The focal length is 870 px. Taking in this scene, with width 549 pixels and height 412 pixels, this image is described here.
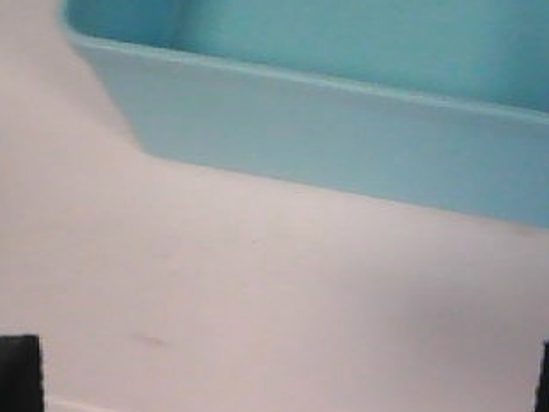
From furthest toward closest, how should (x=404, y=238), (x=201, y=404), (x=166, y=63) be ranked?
(x=404, y=238)
(x=201, y=404)
(x=166, y=63)

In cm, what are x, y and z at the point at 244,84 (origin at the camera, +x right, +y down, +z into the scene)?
(-1.0, -4.0, 28.7)

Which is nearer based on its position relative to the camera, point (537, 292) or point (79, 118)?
point (537, 292)

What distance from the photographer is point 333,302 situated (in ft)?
1.162

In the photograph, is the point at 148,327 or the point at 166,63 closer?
the point at 166,63

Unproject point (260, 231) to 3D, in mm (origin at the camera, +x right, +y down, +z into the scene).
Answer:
(-6, 11, 366)

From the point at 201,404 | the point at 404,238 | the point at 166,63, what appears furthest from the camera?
the point at 404,238

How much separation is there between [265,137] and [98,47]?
76 mm

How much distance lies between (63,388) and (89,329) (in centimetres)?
2.4

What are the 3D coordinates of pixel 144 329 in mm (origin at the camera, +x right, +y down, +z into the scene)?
(-52, 49, 351)

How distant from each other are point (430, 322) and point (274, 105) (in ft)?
0.378

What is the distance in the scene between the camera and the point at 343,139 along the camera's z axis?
1.038ft

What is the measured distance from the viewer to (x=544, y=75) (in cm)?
38.7

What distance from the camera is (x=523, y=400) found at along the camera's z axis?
339mm

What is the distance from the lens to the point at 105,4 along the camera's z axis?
12.60 inches

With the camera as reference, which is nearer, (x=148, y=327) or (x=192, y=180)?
(x=148, y=327)

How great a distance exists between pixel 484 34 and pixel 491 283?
0.381 feet

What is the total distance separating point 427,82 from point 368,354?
0.125 m

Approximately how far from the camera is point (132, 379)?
0.343 m

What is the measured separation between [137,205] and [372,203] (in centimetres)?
10.0

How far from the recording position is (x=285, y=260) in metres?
0.361

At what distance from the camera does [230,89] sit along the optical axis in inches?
11.57

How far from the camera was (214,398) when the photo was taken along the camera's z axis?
340mm
